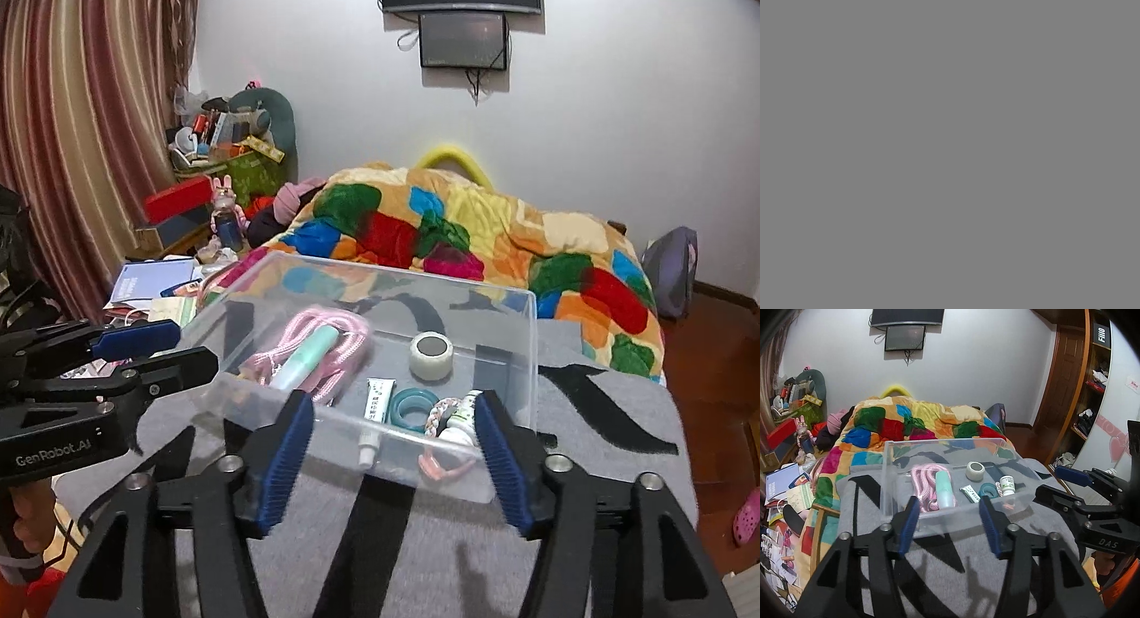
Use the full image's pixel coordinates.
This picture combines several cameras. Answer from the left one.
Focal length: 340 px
Q1. Estimate the camera's range to the multicoloured quilt at x=479, y=232. Answer in centimeters. Roughly is fine. Return JSON.
A1. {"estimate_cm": 79}

Q2. Which is the more faraway one, the white pill bottle at x=461, y=425 or the mint tube at x=311, y=357? Return JSON.
A2. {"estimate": "mint tube"}

Q3. The white tape roll at x=431, y=355 or the pink clip at x=444, y=466: which one is farther away from the camera? Return JSON.
A3. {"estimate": "white tape roll"}

Q4. Distance of point x=357, y=258 from the lens? Answer in centimeters. Roughly is fine. Return JSON.
A4. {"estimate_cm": 74}

Q5. For my depth test, please say which of point x=504, y=312 and point x=585, y=343 is the farther object. Return JSON.
A5. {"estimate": "point x=585, y=343"}

